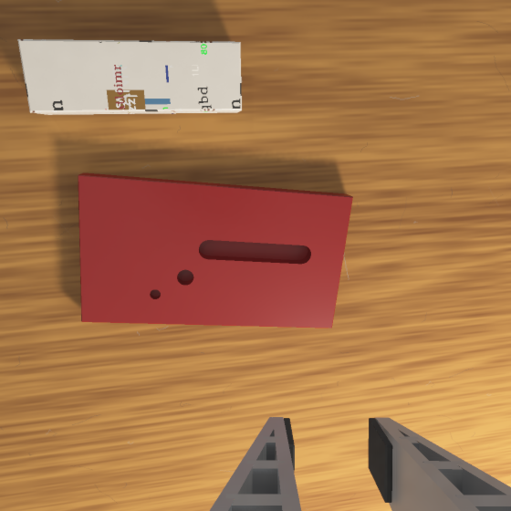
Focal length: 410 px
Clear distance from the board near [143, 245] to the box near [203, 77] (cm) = 3
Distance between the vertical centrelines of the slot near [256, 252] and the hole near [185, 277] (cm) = 5
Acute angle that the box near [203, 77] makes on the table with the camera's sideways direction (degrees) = 1
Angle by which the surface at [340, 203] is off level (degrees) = 0
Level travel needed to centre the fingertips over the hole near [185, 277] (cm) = 4
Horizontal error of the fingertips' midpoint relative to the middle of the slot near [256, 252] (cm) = 1
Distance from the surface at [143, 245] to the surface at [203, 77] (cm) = 10
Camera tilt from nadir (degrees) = 18
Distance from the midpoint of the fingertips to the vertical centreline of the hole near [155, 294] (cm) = 6
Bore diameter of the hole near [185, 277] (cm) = 1
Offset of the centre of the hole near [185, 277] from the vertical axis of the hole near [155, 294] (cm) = 2
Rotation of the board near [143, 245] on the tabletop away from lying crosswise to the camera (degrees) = 5
